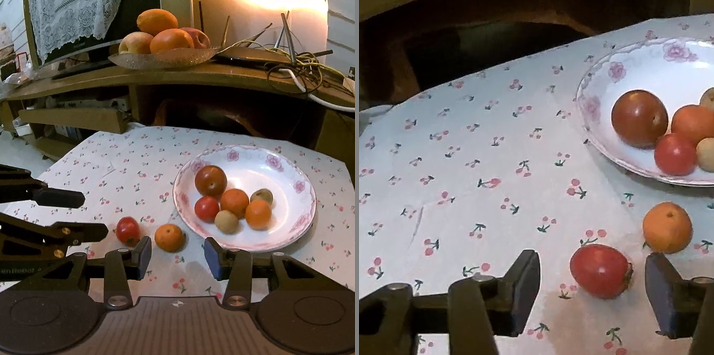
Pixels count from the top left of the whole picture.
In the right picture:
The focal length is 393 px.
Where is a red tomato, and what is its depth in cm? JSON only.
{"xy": [600, 270], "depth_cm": 20.9}
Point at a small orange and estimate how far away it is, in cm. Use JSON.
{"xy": [667, 226], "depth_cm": 22.8}
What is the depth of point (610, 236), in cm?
25.2
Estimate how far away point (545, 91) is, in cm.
36.4
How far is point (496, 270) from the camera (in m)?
0.24
